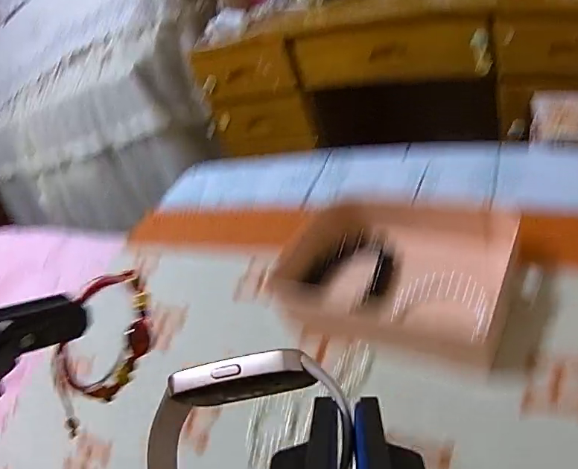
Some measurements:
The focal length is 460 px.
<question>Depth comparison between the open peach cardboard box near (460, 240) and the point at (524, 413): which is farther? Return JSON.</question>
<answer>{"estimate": "open peach cardboard box near (460, 240)"}</answer>
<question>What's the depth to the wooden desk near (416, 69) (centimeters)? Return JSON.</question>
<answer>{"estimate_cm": 98.6}</answer>
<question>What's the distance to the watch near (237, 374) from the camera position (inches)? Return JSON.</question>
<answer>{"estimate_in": 5.1}</answer>
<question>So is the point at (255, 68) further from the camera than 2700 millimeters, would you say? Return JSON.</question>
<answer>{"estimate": false}</answer>
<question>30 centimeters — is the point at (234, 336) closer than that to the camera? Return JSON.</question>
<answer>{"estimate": false}</answer>
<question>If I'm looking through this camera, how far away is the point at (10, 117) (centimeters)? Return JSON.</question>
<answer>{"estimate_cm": 174.8}</answer>
